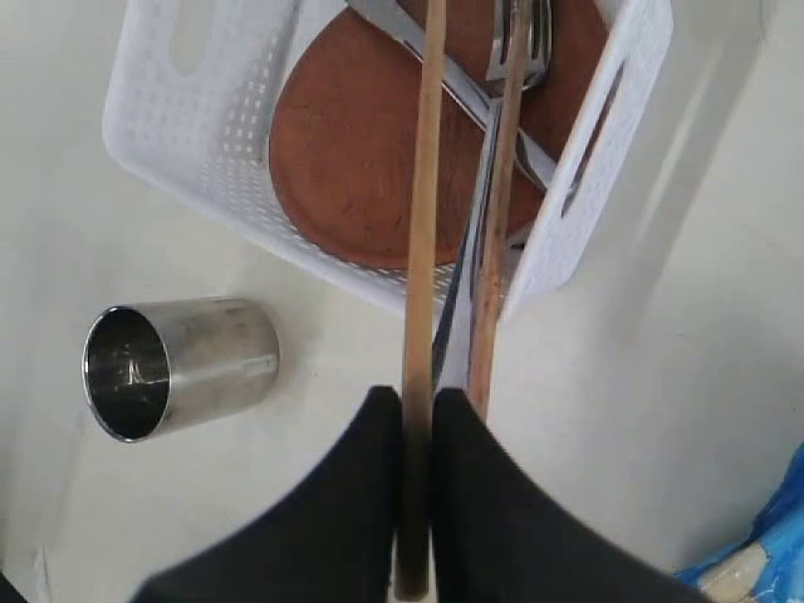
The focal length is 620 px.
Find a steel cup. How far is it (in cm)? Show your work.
Location: (176, 364)
Edges: (165, 301), (195, 422)
Size in the image = sqrt((195 - 165)^2 + (422 - 301)^2) = 125 px
Actual size ≈ 6.1 cm
Distance = focal length * actual size / size in the image = 620 * 6.1 / 125 = 30.3 cm
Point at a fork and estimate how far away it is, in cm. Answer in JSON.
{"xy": [538, 58], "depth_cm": 23.7}
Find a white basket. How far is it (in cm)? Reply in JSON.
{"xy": [189, 152], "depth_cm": 31.5}
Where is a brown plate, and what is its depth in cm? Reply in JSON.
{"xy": [364, 152], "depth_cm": 26.7}
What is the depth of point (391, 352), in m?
0.317
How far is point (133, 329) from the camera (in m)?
0.324
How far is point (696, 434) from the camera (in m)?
0.245
